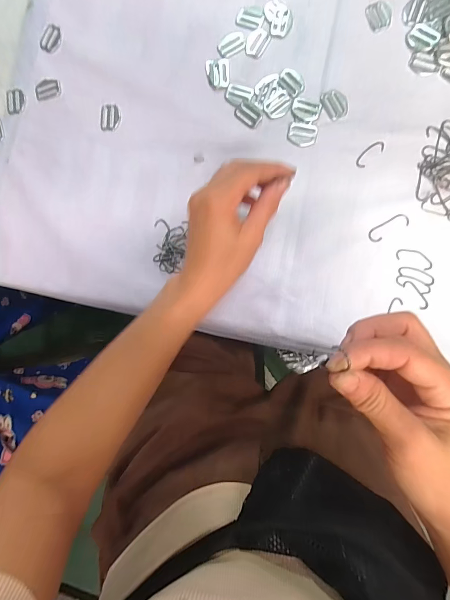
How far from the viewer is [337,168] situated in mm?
364

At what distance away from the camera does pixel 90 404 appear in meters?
0.254

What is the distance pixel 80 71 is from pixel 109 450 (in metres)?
0.441

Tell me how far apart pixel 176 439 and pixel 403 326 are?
0.292m

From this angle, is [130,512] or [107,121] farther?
[107,121]

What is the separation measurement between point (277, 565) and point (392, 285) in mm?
283

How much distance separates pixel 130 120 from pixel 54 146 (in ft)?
0.324

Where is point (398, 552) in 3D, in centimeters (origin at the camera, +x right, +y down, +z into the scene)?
(13.1, 19.1, 24.6)

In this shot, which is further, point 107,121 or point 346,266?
point 107,121

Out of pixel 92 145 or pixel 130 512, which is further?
pixel 92 145

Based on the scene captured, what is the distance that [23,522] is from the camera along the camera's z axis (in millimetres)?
209

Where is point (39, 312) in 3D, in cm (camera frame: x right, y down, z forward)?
(-40.7, 2.8, 71.3)

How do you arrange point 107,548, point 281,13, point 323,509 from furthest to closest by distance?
point 281,13 > point 107,548 > point 323,509

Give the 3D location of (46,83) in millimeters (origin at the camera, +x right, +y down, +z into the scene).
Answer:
(-225, -273, 410)

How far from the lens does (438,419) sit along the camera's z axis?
170 millimetres

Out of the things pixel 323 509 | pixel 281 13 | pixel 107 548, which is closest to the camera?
pixel 323 509

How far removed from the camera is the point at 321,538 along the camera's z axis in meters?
0.257

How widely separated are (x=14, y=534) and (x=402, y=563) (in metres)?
0.272

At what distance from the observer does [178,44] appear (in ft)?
1.294

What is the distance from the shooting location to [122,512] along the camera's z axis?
1.168 feet

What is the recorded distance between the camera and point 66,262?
15.27 inches

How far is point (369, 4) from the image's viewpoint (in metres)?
0.370

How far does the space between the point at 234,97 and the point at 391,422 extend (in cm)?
37.6
